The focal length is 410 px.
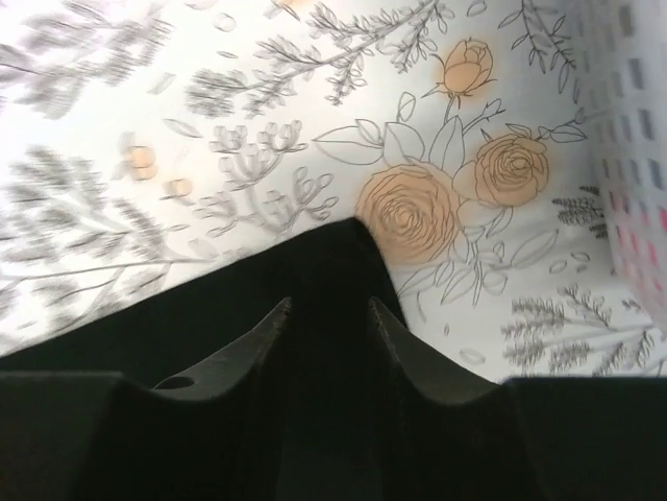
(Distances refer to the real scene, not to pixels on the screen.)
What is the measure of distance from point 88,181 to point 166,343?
0.242 ft

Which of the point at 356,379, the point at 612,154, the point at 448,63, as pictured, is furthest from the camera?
the point at 356,379

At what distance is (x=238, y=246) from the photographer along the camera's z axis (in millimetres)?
163

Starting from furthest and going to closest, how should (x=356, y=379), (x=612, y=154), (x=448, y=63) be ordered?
1. (x=356, y=379)
2. (x=448, y=63)
3. (x=612, y=154)

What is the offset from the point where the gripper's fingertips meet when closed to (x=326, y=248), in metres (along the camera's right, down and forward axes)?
(-0.001, -0.022, 0.010)

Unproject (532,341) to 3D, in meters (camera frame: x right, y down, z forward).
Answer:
(0.077, 0.034, 0.158)

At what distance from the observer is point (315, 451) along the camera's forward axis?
17.3 cm

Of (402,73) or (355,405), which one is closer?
(402,73)

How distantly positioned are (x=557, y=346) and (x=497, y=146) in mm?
80

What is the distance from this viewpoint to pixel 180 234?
0.541 ft

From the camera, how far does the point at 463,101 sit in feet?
0.482

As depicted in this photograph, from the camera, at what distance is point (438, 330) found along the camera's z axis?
16.1 cm

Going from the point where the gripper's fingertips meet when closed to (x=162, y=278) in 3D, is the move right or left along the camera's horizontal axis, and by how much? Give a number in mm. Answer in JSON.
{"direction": "left", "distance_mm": 70}

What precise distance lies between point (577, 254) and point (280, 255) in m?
0.112

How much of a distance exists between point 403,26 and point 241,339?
12.1 centimetres

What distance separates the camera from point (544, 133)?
0.146 meters

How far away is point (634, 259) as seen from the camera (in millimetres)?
116

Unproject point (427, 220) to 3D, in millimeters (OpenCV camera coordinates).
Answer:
(35, -13, 155)

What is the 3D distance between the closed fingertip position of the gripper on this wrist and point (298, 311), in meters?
0.020

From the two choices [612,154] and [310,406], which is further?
[310,406]

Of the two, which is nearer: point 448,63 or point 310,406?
point 448,63

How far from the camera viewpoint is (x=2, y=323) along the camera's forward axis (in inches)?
7.04

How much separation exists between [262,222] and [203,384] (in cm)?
9.5

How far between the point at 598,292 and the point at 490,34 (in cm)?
10.2

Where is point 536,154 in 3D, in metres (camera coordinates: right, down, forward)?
(0.073, -0.036, 0.147)

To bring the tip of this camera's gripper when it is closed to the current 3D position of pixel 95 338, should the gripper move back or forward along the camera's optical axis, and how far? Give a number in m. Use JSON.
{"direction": "forward", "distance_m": 0.026}

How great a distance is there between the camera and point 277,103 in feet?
0.503
